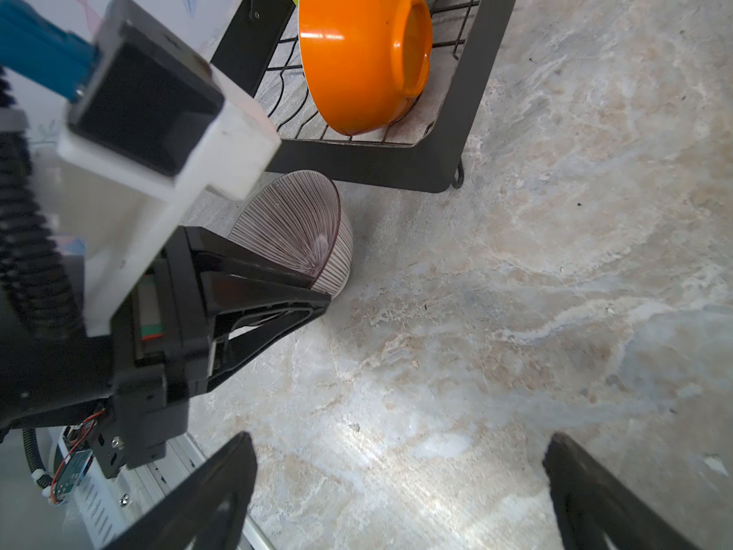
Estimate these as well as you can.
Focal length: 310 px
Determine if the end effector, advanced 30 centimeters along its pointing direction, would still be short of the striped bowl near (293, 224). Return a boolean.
False

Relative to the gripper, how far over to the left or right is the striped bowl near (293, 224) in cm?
Left by 9.3 centimeters

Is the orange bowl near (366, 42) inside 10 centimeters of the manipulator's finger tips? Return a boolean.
False

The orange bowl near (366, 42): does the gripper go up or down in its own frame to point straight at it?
Up

